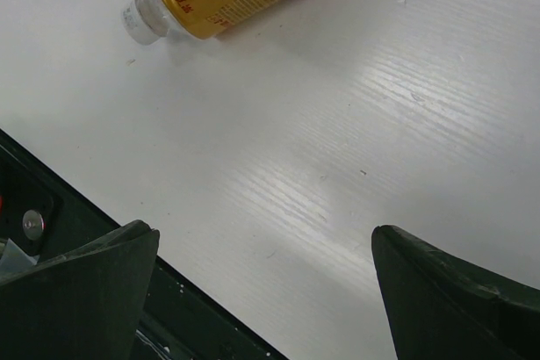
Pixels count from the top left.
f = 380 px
how much distance between gripper fingers and the orange-label bottle at pixel (198, 5)
Use metres. No need to be exact. Reply in plain English.

Around 0.17 m to the orange-label bottle at pixel (198, 5).

